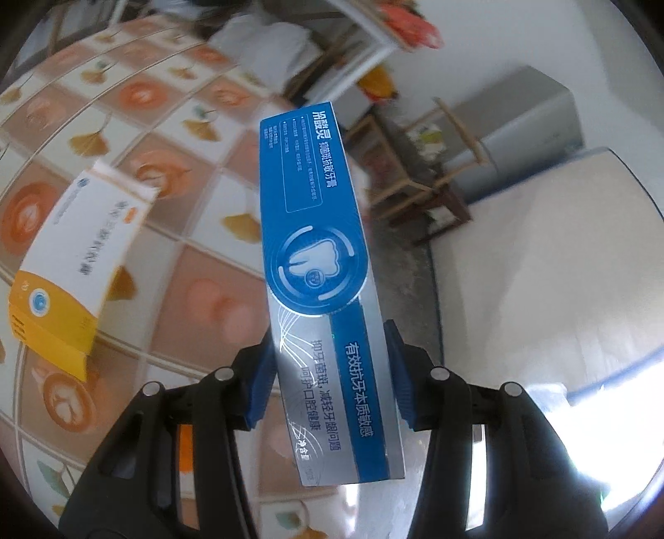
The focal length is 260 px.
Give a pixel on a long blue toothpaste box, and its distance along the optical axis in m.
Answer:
(316,270), 0.107 m

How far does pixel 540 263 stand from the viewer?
112.6 cm

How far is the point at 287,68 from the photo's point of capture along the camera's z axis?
3.404 ft

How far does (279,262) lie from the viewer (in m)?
0.11

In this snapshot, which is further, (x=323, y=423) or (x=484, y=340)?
(x=484, y=340)

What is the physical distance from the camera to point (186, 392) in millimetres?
70

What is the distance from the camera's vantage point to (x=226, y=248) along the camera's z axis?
0.693 feet

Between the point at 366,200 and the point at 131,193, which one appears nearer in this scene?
the point at 131,193

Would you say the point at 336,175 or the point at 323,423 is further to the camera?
the point at 336,175

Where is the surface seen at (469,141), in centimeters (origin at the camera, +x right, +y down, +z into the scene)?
(66.7, -60.2, 101.9)

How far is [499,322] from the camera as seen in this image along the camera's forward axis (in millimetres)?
1179

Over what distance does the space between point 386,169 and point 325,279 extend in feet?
4.79

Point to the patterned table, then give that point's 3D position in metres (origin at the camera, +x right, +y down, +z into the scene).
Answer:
(199, 290), at (-0.105, 0.021, 0.179)

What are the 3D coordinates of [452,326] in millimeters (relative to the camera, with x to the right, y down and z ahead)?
(710, 377, 1388)

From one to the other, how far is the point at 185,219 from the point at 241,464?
0.20 metres

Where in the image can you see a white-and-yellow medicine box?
(79,265)

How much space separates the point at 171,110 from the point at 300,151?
22.8 cm

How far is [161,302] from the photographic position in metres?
0.15

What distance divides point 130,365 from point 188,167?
186 mm

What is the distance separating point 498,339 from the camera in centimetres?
113.7
